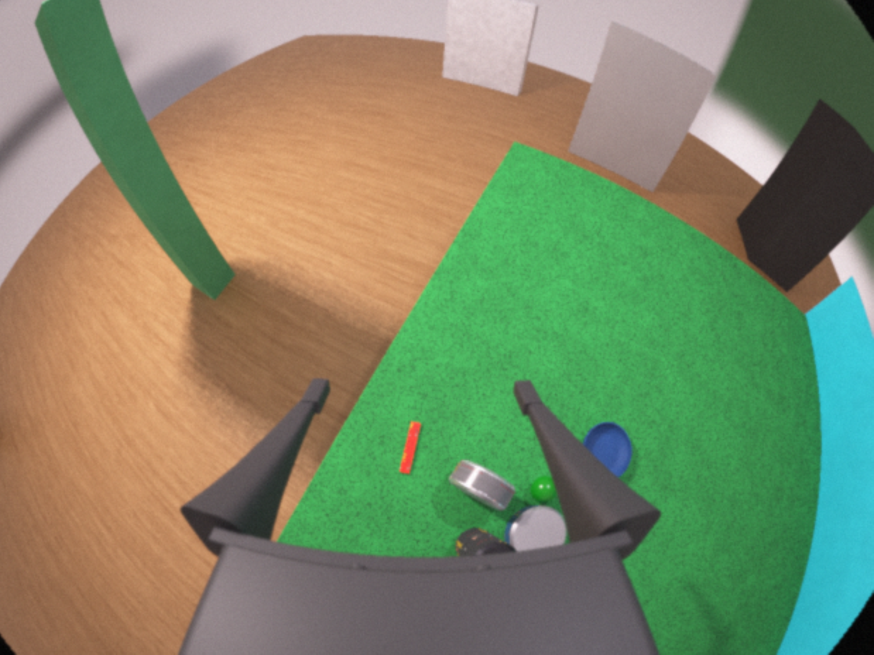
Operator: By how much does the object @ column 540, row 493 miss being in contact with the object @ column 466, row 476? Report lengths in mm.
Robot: 35
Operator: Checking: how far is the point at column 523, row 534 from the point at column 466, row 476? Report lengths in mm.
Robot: 126
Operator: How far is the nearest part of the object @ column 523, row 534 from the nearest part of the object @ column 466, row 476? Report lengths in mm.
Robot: 28
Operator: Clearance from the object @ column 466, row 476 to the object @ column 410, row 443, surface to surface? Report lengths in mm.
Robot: 60
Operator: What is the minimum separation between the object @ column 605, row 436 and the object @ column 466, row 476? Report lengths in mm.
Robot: 125
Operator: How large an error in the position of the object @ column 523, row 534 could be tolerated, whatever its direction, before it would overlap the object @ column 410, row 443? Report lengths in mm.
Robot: 159
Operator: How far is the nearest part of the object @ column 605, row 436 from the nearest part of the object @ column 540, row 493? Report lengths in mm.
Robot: 55
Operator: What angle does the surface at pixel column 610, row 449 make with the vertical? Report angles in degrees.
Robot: 89
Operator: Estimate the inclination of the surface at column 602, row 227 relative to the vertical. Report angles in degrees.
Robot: 90
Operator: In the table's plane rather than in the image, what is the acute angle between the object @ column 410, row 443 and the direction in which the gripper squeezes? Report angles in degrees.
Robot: 78
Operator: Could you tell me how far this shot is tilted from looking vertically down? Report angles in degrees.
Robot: 27
